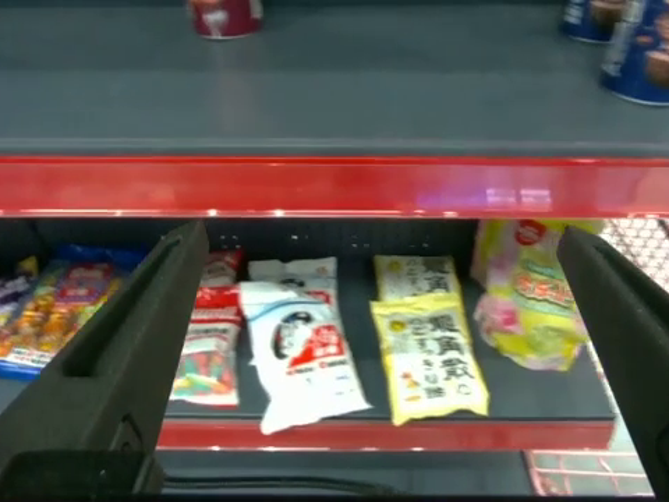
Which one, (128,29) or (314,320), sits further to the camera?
(314,320)

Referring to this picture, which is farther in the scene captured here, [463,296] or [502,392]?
[463,296]

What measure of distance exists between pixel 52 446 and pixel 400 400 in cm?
46.3

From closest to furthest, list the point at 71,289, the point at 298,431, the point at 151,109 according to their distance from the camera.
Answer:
the point at 151,109 → the point at 298,431 → the point at 71,289

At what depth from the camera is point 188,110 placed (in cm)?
29.4

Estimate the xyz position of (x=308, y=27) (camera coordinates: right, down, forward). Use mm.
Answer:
(-21, -191, 401)

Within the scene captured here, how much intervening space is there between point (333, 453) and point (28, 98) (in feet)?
2.173

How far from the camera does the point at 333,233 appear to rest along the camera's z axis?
62.5 cm

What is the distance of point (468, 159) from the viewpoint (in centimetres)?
25.6

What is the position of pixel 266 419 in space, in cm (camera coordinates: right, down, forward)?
(-6.9, 17.5, 48.0)

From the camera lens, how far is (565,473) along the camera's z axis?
0.737m

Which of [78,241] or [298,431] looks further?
[78,241]

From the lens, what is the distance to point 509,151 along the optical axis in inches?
10.05

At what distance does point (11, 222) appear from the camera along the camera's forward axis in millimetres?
621

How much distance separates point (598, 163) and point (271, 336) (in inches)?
14.76

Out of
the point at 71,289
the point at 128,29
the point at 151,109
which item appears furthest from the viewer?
the point at 71,289

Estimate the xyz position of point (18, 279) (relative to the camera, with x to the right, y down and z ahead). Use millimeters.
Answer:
(-423, 39, 638)

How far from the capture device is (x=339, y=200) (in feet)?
0.870

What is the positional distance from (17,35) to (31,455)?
1.523 feet

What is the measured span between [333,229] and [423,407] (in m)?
0.255

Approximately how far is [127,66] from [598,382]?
0.575 m

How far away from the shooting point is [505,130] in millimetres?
268

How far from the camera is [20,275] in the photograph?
64.5 cm
